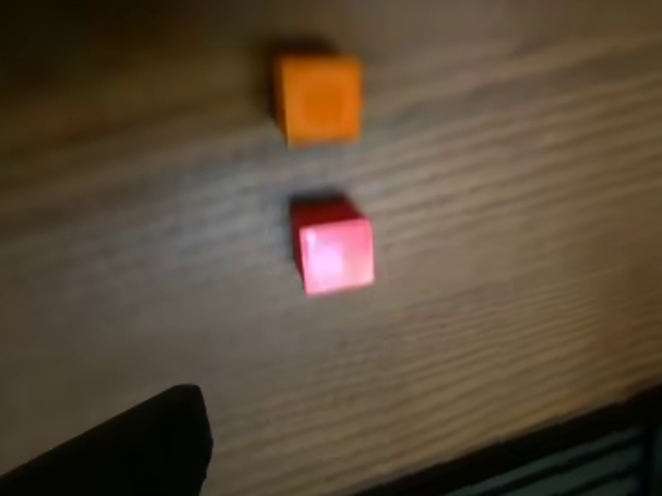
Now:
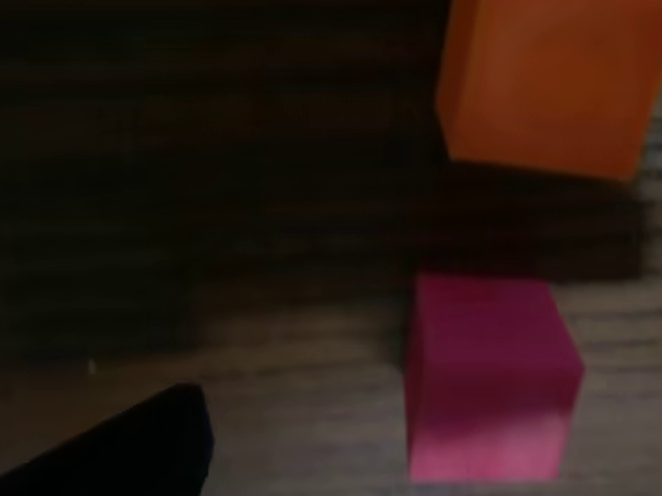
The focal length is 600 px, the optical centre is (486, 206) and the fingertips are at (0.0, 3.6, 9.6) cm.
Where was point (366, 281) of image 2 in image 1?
[265, 205]
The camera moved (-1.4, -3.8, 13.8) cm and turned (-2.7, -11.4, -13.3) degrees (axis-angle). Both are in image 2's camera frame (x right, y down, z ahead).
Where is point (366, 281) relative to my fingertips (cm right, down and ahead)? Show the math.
Same point in image 1: (265, 205)
Lens distortion: small
Corrected for the turn = (265, 205) rotated by (2.7, 11.4, 13.3) degrees = (400, 143)
Disparity in y = 143 − 281 = -138 px
Pixels from centre = 143 − 206 = -63 px
Depth = (focal length × move down − pixels from centre × move ahead) / disparity = (600 × (-3.8) − (-63) × 13.8) / (-138) = (-2280 − (-869.4)) / (-138) = -1410.6 / (-138) = 10.2 cm
Right of the camera = (x − centre x) × depth / focal length = (366 − 486) × 10.2 / 600 = -2.0 cm
Down from the camera = (y − centre y) × depth / focal length = (281 − 206) × 10.2 / 600 = 1.3 cm
Offset = (right, down, depth) − fingertips = (-2.0, 1.3, 10.2) − (0.0, 3.6, 9.6) = (-2.0, -2.3, 0.6) cm
Would the fingertips close on that exact spot? no
